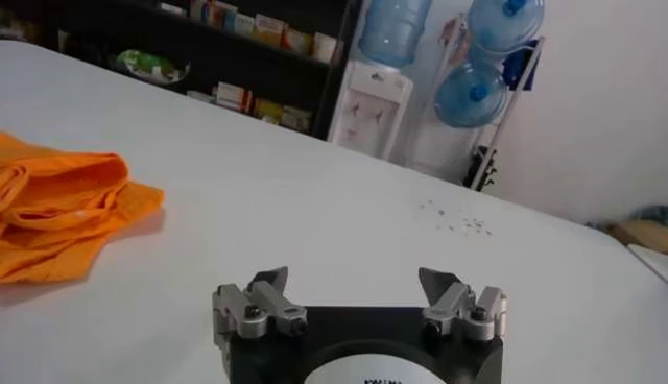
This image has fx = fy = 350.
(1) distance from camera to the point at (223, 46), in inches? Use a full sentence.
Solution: The camera is separated from the point at (223, 46) by 72.0 inches.
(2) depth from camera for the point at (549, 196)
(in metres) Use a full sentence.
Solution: The camera is separated from the point at (549, 196) by 1.886 metres.
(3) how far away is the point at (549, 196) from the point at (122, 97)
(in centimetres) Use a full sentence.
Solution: Measured point to point, the point at (122, 97) and the point at (549, 196) are 201.9 centimetres apart.
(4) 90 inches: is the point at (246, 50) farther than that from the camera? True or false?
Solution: False
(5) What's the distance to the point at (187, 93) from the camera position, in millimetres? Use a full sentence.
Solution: From the lens, the point at (187, 93) is about 1794 millimetres away.
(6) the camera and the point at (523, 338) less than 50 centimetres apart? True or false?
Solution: True
